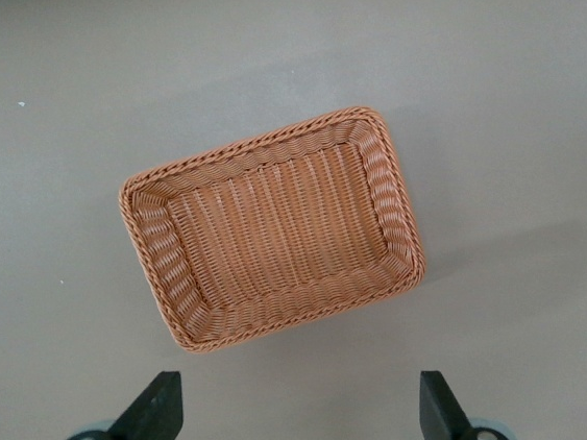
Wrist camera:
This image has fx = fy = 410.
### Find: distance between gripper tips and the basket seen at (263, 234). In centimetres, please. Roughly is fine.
41 centimetres

